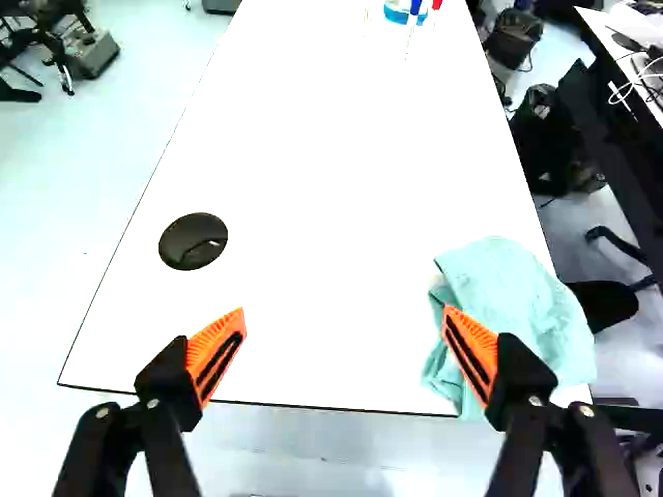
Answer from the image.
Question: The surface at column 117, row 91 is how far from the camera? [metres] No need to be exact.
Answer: roughly 1.56 m

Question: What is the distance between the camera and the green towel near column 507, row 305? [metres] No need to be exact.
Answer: roughly 0.24 m

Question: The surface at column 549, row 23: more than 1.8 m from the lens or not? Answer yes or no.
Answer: yes

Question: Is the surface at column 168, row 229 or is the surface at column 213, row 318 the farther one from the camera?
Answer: the surface at column 168, row 229

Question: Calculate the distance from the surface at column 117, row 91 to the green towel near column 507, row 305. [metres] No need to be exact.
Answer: roughly 2.38 m

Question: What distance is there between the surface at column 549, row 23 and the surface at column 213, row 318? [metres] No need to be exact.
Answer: roughly 3.78 m

